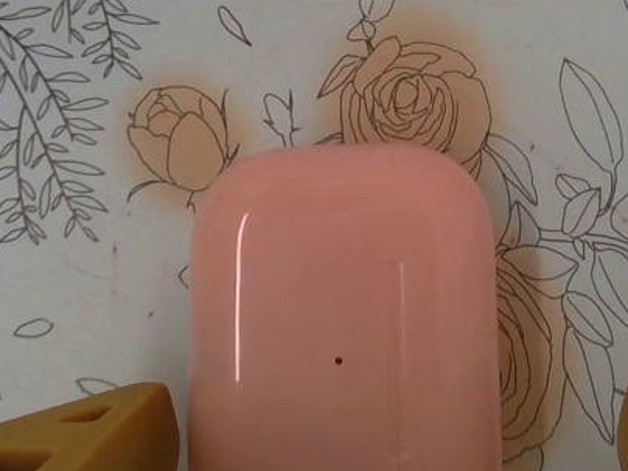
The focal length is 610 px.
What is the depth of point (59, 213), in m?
0.10
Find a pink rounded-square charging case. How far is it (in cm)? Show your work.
Pixel: (344, 347)
Edge pixels: (191, 354), (496, 354)
Apparent size = 496 - 191 = 305 px
True size ~ 4.4 cm
Distance = focal length * true size / apparent size = 610 * 4.4 / 305 = 8.8 cm
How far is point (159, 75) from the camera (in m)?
0.11
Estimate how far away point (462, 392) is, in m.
0.08
